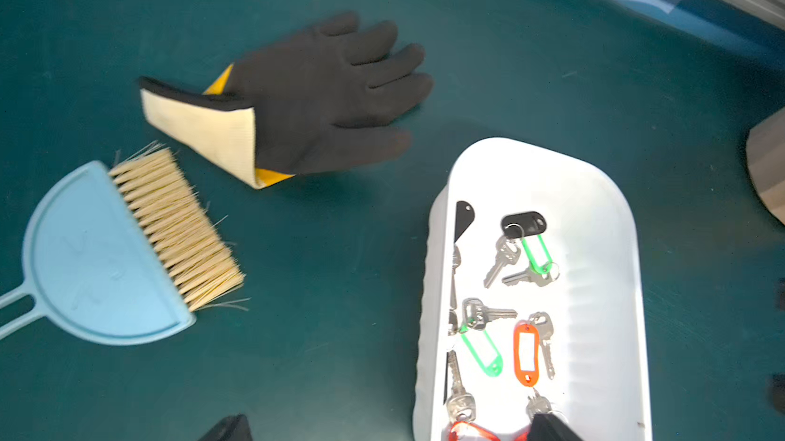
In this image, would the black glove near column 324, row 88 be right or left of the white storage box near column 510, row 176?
left
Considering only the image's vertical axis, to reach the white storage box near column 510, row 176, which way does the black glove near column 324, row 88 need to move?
down
